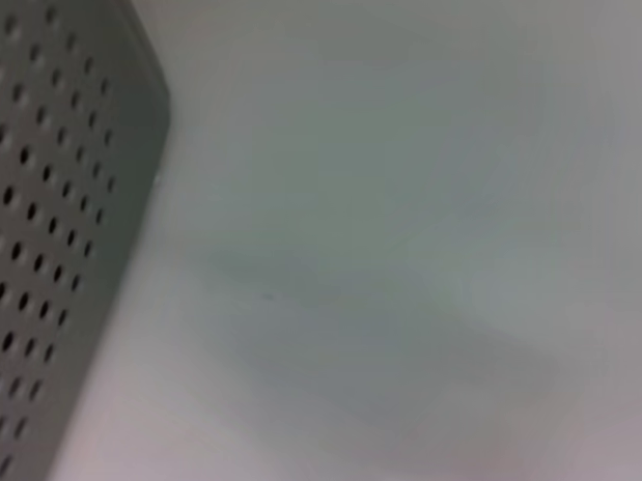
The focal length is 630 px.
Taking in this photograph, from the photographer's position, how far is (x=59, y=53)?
0.15m

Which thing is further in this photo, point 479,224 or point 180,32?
point 180,32

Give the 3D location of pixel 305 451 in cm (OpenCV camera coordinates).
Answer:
(-0.5, 6.5, 19.6)

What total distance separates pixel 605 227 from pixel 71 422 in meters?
0.18

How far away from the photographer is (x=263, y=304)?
0.689ft

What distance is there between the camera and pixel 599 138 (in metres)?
0.22

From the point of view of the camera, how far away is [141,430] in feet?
0.66

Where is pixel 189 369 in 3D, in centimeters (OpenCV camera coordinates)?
(-4.3, 4.2, 20.6)

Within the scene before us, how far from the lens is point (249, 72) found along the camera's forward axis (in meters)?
0.24

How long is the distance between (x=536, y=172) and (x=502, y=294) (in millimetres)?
45

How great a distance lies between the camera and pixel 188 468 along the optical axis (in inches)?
7.74

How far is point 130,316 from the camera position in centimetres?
21.2

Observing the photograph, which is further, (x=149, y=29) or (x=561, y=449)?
(x=149, y=29)

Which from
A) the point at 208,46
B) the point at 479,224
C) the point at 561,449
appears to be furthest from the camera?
the point at 208,46

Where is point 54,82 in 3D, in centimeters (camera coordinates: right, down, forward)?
(-6.2, -3.7, 14.8)

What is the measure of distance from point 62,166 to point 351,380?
0.349ft

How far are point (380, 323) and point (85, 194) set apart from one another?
0.322 feet

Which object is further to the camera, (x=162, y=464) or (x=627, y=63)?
(x=627, y=63)

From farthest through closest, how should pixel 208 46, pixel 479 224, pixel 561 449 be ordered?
1. pixel 208 46
2. pixel 479 224
3. pixel 561 449

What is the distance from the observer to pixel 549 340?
0.20 m

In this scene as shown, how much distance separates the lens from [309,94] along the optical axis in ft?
0.76

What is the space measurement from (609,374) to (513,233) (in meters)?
0.05

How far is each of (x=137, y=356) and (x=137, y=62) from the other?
93mm
